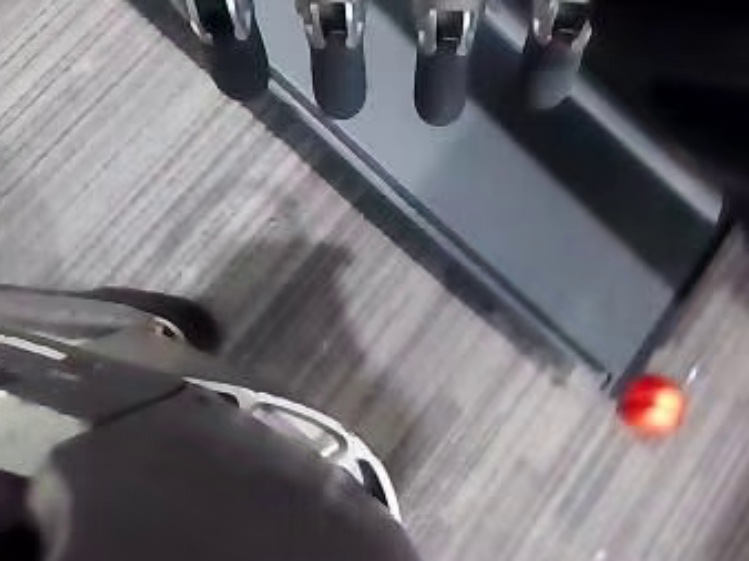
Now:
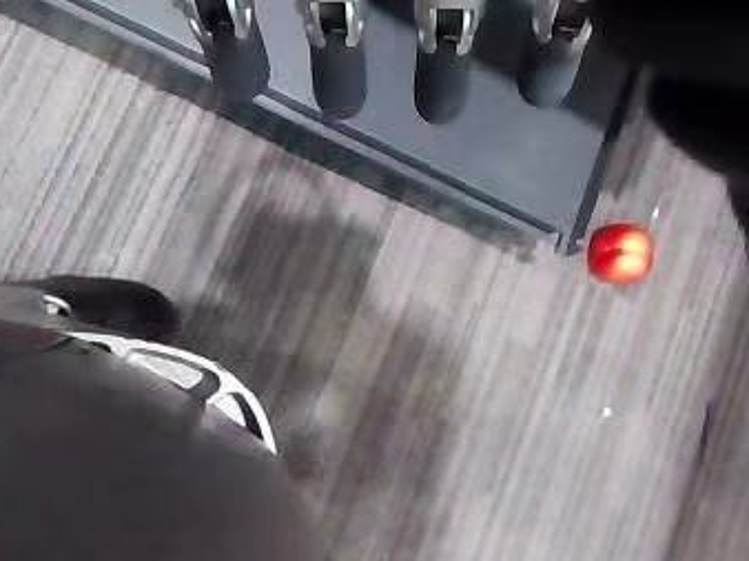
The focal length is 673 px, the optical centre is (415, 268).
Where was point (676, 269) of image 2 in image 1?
[700, 433]
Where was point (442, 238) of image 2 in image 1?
[485, 341]
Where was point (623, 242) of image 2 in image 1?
[658, 395]
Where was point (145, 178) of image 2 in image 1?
[230, 206]
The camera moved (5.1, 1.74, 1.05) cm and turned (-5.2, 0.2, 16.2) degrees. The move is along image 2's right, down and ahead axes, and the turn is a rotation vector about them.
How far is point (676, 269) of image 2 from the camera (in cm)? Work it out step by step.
In image 1: (700, 433)
Lens distortion: small
Corrected for the turn = (700, 433) rotated by (5.2, -0.2, -16.2) degrees = (719, 286)
Parallax in x = 719 − 676 = 43 px
Pixels from centre = 719 − 415 = 304 px
Depth = (focal length × move right − pixels from centre × move ahead) ÷ parallax = (673 × 5.1 − 304 × 1.05) ÷ 43 = (3432.3 − 319.2) ÷ 43 = 3113.1 ÷ 43 = 72.4 cm
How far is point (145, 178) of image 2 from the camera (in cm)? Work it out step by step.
In image 1: (230, 206)
Lens distortion: small
Corrected for the turn = (230, 206) rotated by (5.2, -0.2, -16.2) degrees = (207, 200)
Parallax in x = 207 − 145 = 62 px
Pixels from centre = 207 − 415 = -208 px
Depth = (focal length × move right − pixels from centre × move ahead) ÷ parallax = (673 × 5.1 − (-208) × 1.05) ÷ 62 = (3432.3 − (-218.4)) ÷ 62 = 3650.7 ÷ 62 = 58.9 cm
